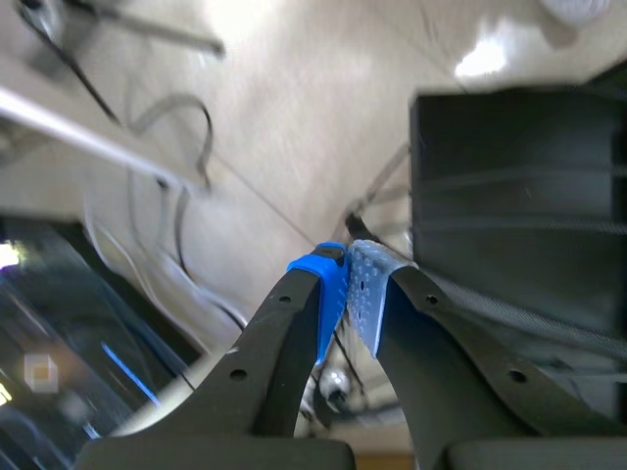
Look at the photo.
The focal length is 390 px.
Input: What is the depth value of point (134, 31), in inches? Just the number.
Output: 32.7
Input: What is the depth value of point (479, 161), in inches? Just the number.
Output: 12.0
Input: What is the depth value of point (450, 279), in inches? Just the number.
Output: 12.1
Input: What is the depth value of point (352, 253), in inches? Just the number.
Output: 4.8
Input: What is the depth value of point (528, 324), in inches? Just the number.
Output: 10.7
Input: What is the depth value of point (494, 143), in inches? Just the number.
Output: 12.0
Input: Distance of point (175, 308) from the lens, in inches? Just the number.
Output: 32.6
